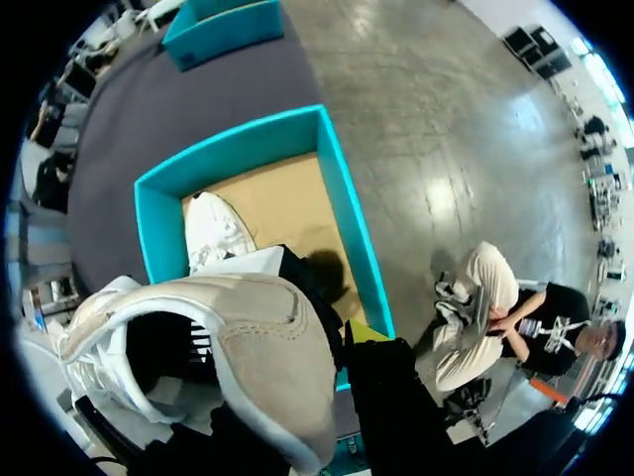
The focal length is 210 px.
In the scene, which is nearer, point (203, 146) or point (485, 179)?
point (203, 146)

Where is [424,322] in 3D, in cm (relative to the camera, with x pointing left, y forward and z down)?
(-63.9, 125.4, 53.9)

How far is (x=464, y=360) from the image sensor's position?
768 millimetres

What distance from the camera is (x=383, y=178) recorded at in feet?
3.942

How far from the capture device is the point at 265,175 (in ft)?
1.155

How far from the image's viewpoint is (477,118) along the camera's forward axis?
1.300 meters

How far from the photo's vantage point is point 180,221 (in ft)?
1.062

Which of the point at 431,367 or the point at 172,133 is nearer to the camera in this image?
the point at 172,133

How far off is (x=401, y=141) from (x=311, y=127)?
3.867ft

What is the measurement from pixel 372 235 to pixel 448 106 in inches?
51.88

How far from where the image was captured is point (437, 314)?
126.8cm

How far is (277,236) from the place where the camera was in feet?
1.176

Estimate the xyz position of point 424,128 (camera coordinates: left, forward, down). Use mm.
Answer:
(-673, 1228, -831)

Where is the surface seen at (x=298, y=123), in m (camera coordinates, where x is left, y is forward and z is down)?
(0.044, 0.248, -0.164)

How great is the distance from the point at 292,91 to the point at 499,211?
181.1 cm

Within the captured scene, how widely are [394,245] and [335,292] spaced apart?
930 millimetres

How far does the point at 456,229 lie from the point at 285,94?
1353 millimetres

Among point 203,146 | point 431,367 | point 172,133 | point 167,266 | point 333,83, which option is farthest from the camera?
point 431,367

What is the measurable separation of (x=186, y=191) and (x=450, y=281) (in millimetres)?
1279

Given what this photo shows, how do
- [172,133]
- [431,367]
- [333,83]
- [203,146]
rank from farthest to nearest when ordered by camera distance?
1. [431,367]
2. [333,83]
3. [172,133]
4. [203,146]

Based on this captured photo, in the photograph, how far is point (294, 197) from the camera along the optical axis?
35.9cm

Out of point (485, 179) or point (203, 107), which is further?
point (485, 179)

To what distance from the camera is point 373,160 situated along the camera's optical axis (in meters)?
1.193
